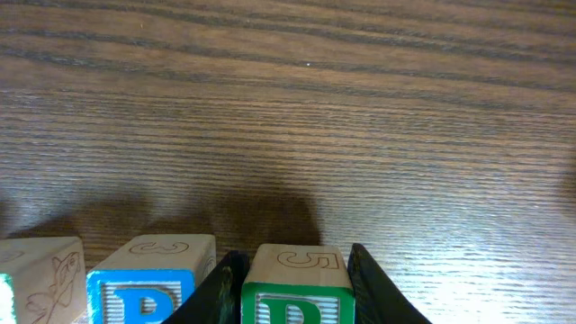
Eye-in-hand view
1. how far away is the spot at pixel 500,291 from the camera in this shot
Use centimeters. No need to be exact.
Looks like 12 cm.
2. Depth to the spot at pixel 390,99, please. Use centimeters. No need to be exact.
Depth: 11 cm.
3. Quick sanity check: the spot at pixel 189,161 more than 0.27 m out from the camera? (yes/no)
No.
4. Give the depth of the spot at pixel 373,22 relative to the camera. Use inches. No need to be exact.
It's roughly 4 in from the lens.
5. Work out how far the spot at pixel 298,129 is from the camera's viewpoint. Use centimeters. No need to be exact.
Estimated at 11 cm.
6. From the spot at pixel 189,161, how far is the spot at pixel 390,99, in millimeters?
Roughly 80 mm.
